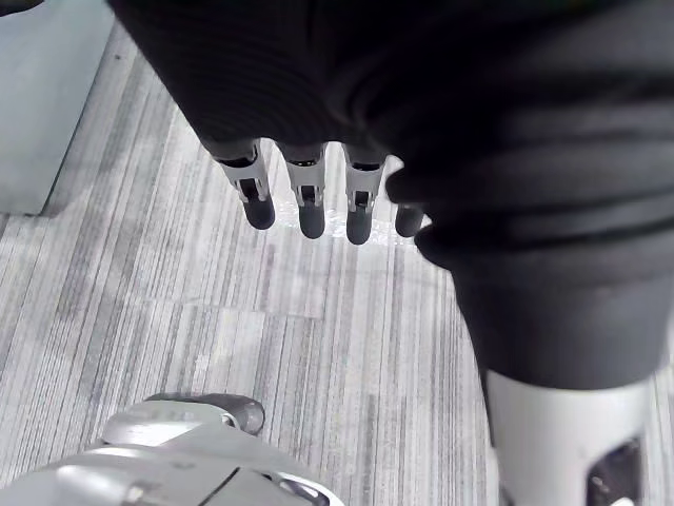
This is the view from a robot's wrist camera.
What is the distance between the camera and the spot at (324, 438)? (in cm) approx. 57.9 centimeters
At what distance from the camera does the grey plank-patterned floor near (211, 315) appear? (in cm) approx. 58.1 centimeters
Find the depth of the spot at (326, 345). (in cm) approx. 60.9 centimeters
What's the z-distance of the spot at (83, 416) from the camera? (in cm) approx. 52.0 centimeters
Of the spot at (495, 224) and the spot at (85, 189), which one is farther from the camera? the spot at (85, 189)
